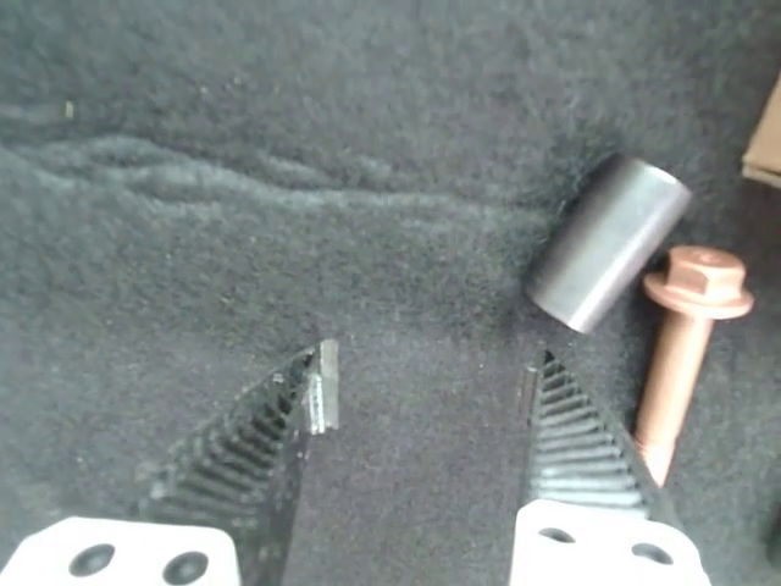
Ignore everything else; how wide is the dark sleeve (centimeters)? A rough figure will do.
2 cm

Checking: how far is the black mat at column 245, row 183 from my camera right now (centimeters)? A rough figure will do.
13 cm

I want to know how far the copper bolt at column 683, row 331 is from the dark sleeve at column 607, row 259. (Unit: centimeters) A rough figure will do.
3 cm

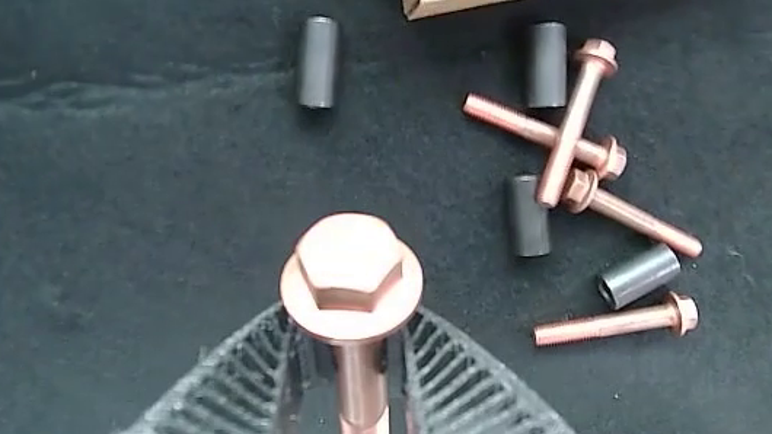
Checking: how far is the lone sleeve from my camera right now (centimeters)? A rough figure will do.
27 cm

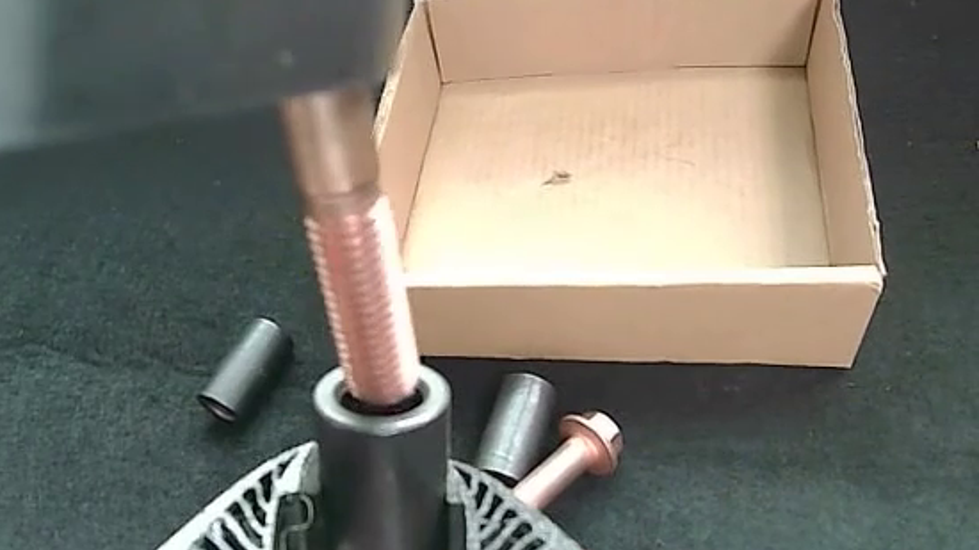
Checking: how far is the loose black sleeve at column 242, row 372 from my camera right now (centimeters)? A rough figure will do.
29 cm

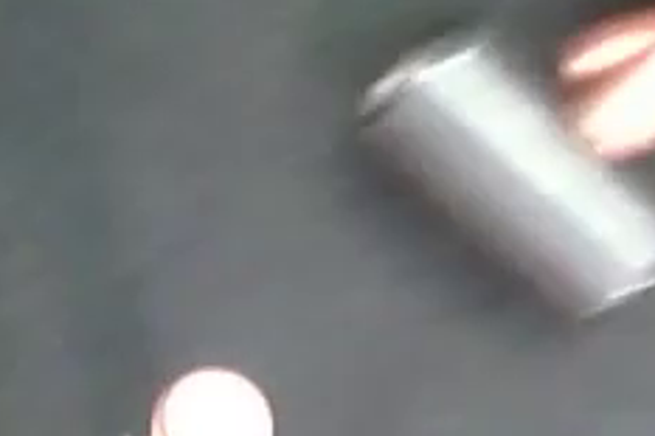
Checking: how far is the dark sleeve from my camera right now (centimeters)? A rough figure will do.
16 cm

